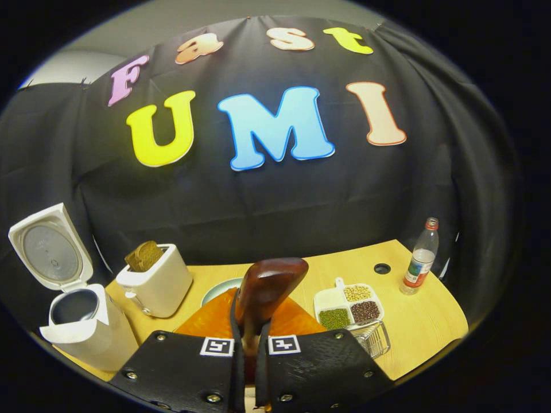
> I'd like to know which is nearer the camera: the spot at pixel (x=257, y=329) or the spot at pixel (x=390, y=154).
the spot at pixel (x=257, y=329)
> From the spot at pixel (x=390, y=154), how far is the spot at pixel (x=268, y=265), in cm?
72.2 centimeters
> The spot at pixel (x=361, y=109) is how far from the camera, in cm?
54.6 centimeters
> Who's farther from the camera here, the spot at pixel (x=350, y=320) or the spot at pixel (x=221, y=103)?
the spot at pixel (x=221, y=103)
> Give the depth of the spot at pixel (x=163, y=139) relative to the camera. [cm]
53.8 centimeters
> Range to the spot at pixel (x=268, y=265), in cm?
7.9 centimeters
